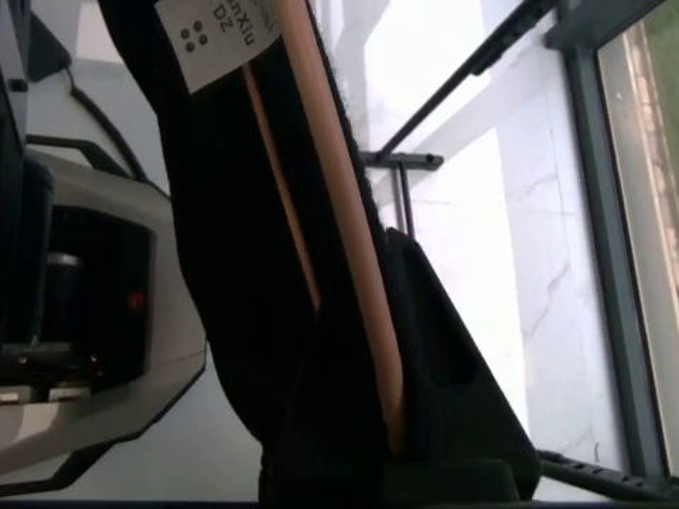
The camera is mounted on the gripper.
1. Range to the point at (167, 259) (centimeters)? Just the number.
69.2
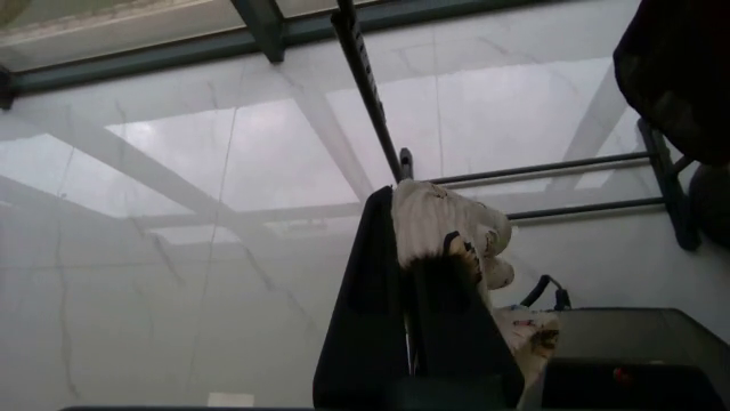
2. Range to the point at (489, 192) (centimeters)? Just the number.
123.6
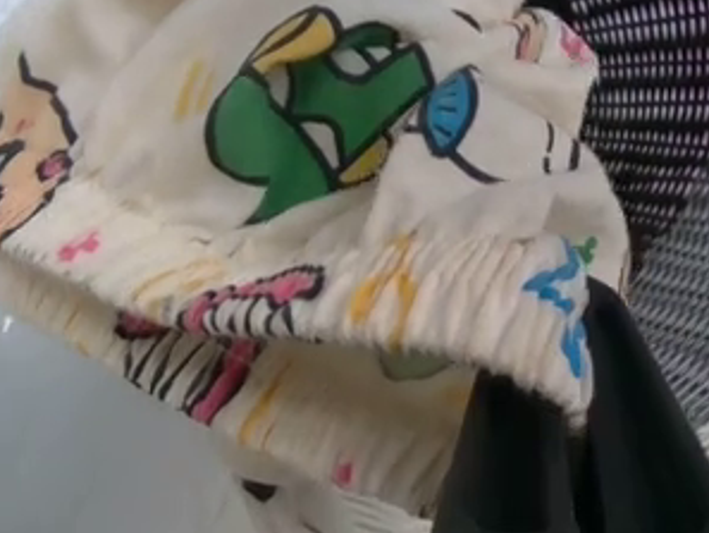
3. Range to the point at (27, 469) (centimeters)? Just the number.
62.5
